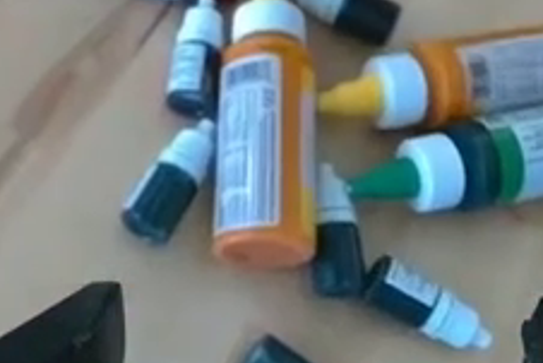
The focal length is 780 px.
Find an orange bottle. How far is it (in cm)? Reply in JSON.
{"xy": [263, 217], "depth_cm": 24.7}
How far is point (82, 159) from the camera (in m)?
0.290
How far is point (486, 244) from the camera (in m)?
0.296
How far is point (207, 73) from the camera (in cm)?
28.4
